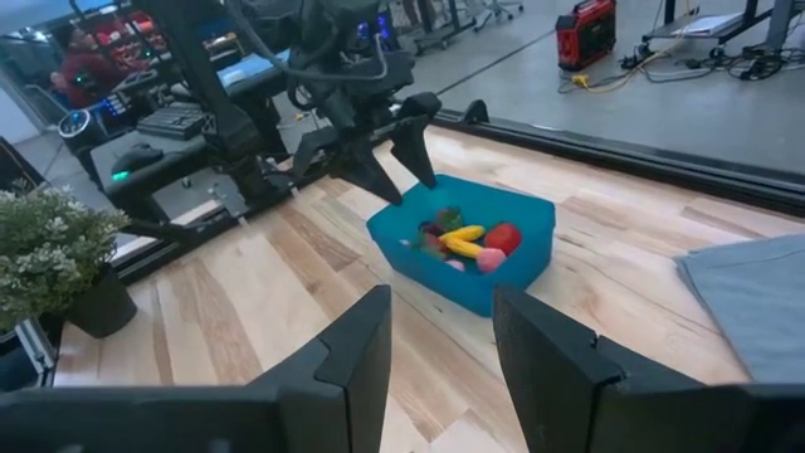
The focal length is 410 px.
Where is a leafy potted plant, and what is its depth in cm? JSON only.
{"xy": [57, 234], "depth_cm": 47.8}
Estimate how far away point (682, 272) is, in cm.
37.4
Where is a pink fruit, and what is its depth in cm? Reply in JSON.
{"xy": [484, 259], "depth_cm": 43.0}
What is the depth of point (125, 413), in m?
0.035
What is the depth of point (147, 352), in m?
0.515
